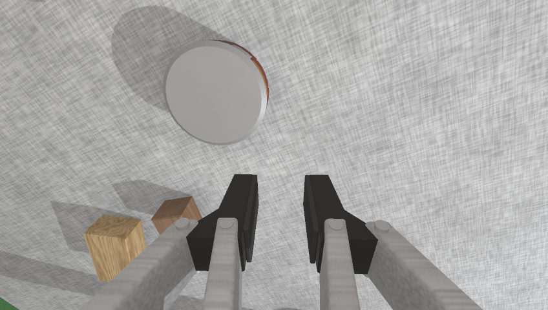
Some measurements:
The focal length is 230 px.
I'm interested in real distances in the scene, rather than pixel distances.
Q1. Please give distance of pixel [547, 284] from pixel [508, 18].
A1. They're about 14.6 inches apart.

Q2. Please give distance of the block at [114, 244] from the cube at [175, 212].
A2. They're about 3.6 inches apart.

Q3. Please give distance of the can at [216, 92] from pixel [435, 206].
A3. They're about 10.7 inches apart.

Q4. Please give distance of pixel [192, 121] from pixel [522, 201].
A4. They're about 14.3 inches apart.

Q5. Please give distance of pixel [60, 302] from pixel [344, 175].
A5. They're about 19.9 inches apart.

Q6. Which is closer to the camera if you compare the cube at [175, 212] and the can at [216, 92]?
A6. The can is closer to the camera.

